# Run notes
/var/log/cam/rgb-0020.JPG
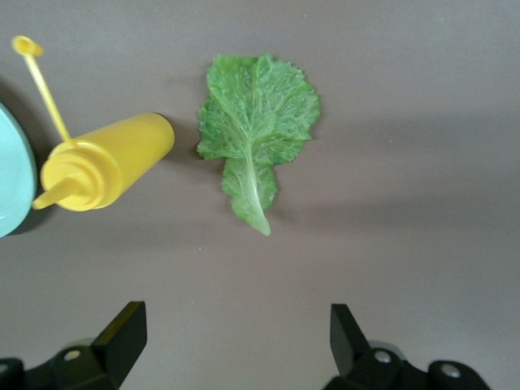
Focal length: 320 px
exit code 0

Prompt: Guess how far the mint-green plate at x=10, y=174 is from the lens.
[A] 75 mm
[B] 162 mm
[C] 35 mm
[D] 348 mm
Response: [D]

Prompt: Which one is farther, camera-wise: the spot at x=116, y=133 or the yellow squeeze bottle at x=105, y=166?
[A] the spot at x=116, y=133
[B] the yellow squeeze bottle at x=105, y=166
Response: [A]

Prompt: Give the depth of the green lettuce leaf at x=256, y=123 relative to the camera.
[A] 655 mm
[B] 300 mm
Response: [B]

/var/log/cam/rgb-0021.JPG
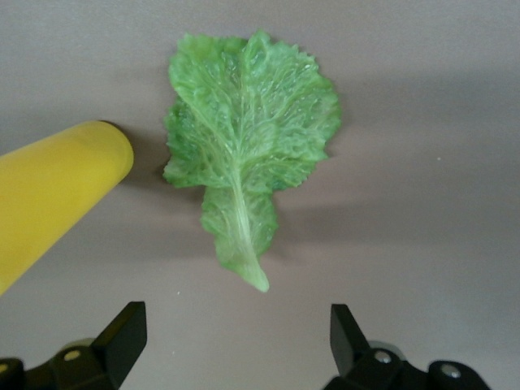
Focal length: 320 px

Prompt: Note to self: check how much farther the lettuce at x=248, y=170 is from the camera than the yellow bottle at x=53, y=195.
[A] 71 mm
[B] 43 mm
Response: [A]

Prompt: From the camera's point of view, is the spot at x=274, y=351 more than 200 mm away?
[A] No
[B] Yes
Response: [B]

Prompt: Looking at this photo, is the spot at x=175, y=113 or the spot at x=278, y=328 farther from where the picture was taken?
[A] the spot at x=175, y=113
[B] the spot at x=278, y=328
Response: [B]

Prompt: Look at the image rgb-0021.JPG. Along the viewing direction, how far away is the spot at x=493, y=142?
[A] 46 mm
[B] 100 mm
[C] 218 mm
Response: [C]

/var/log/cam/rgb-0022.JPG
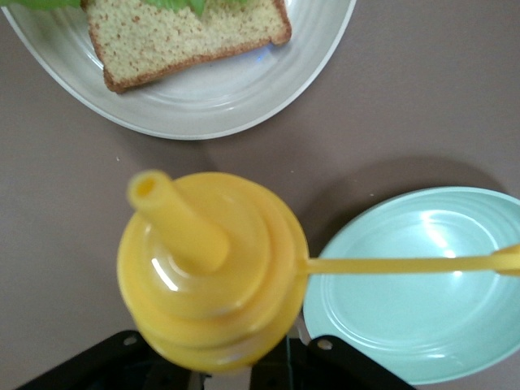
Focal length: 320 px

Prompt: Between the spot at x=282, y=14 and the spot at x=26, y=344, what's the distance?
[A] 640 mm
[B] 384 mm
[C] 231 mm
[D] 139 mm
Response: [B]

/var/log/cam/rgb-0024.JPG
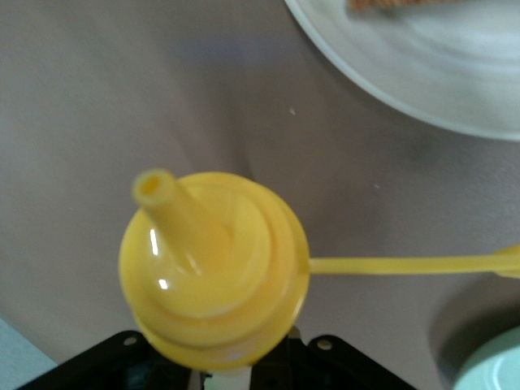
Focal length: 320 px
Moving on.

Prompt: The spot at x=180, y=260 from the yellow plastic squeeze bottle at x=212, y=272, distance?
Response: 10 mm

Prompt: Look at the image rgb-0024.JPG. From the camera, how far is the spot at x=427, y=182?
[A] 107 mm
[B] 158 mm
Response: [B]

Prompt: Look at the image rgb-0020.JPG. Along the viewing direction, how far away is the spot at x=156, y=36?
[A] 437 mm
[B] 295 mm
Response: [B]

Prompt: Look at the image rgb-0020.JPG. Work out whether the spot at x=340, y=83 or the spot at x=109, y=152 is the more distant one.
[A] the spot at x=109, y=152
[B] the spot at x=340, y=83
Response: [B]

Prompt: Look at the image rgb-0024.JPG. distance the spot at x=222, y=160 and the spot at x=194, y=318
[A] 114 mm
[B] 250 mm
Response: [A]

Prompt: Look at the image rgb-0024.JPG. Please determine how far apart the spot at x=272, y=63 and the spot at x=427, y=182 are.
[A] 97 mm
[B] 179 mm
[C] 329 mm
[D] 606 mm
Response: [A]

